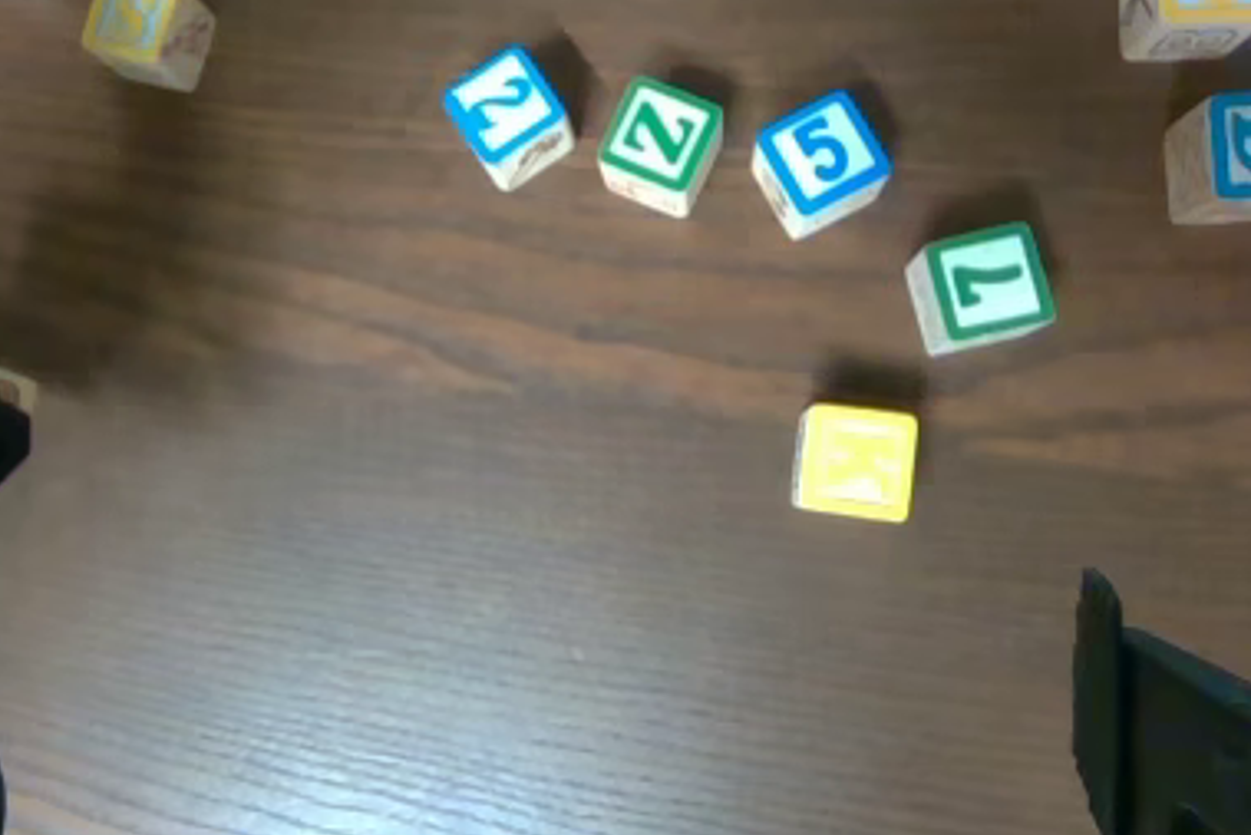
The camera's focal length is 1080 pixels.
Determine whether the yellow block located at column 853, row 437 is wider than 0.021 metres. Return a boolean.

true

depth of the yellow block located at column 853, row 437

30.7 centimetres

